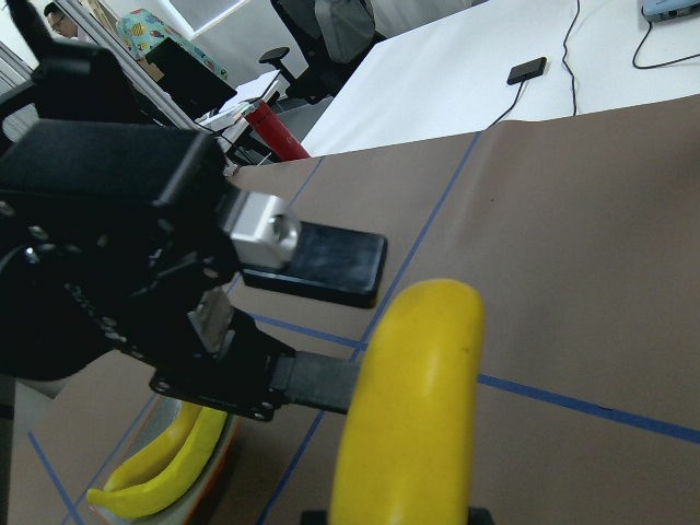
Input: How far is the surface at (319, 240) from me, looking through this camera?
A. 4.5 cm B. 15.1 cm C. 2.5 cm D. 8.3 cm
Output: B
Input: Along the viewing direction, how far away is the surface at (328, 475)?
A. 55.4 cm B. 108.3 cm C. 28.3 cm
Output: A
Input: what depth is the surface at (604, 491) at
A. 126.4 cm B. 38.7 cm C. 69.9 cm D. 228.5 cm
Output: B
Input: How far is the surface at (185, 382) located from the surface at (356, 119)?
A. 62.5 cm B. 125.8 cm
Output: B
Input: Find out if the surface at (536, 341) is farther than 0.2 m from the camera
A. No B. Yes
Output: B
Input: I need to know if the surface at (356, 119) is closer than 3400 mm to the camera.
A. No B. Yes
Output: B
